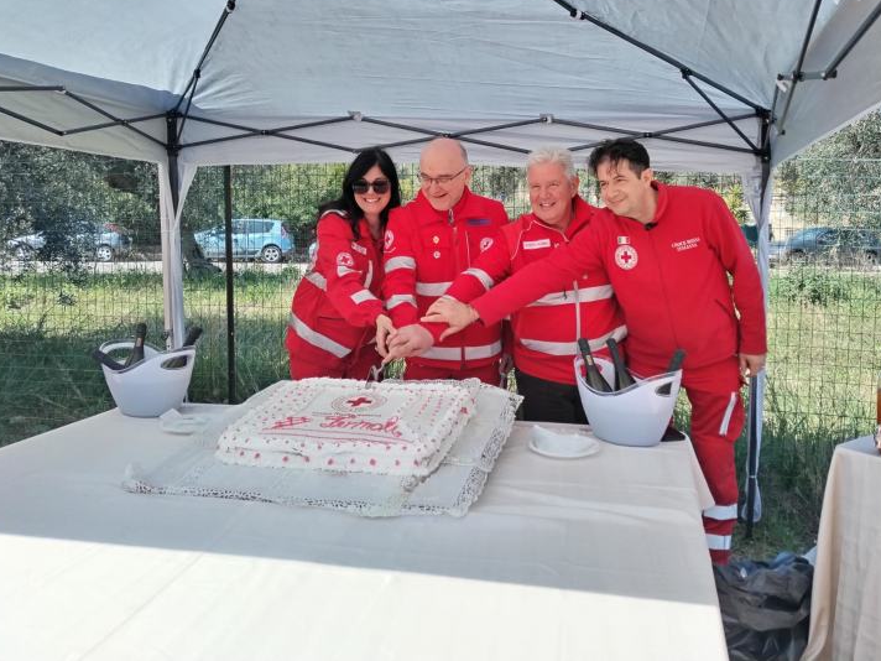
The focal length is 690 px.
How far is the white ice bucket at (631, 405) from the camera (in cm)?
144.0
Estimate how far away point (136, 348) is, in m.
1.70
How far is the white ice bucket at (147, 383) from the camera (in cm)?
165.5
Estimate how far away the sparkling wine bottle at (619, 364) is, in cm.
151.4
